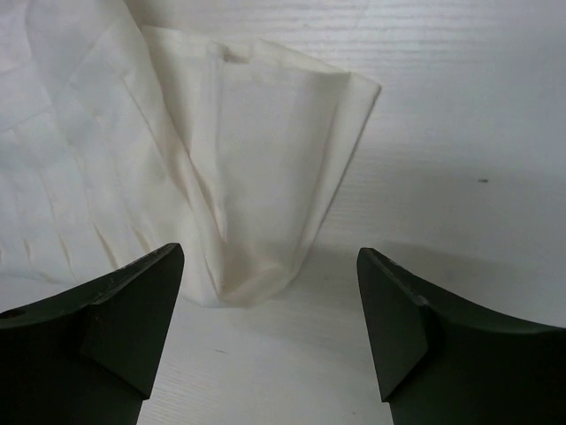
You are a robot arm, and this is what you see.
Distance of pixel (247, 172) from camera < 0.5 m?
yes

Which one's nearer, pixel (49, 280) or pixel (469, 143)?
pixel (469, 143)

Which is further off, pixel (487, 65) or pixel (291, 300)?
pixel (291, 300)

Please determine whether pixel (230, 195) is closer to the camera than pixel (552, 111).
no

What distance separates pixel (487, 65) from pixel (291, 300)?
about 0.167 m

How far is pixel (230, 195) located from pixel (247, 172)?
about 0.018 m

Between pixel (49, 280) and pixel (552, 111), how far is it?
about 0.373 m

